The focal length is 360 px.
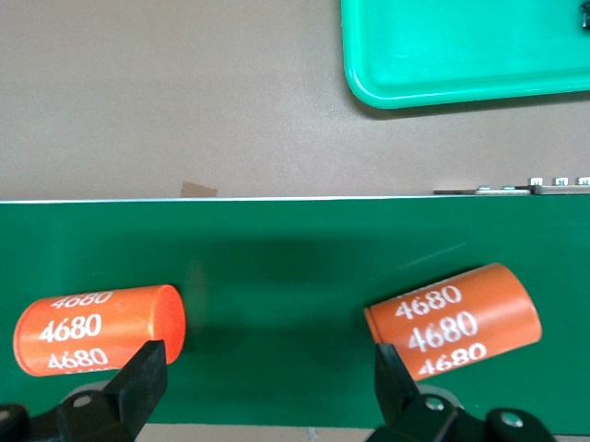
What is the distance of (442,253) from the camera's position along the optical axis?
214 mm

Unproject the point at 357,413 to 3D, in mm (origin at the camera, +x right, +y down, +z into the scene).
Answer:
(38, 122, 226)

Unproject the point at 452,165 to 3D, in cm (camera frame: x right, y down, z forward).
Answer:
(12.0, -4.5, 27.6)

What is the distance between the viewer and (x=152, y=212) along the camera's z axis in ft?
0.727

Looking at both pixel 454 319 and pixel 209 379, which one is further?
pixel 209 379

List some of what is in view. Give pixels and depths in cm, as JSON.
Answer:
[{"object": "green tray", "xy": [461, 47], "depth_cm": 26.6}]

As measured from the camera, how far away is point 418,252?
0.704 ft

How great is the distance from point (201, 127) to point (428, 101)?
0.569ft

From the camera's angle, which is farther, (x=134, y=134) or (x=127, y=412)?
(x=134, y=134)

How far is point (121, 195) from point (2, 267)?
0.312ft

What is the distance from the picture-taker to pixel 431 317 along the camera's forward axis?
0.183 m

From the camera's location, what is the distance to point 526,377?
219 millimetres

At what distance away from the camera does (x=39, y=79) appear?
11.41 inches

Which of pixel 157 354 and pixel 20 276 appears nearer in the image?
pixel 157 354

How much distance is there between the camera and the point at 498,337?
0.177 m

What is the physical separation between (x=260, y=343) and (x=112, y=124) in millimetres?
212

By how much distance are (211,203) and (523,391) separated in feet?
0.741

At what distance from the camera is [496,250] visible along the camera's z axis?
0.212 metres
